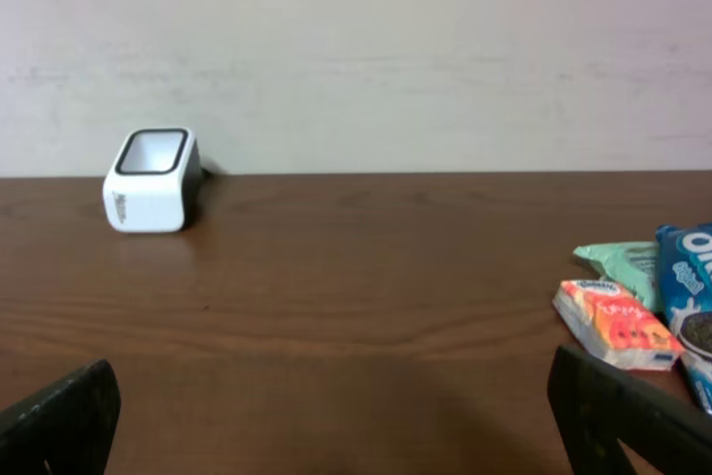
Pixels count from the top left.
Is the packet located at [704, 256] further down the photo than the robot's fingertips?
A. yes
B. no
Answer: B
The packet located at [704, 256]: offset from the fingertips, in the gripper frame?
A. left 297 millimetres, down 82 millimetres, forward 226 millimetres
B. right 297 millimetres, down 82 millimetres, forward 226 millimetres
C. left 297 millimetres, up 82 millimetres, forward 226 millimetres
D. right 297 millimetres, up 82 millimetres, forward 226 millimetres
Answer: B
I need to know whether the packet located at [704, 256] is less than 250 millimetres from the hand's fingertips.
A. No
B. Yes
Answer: A
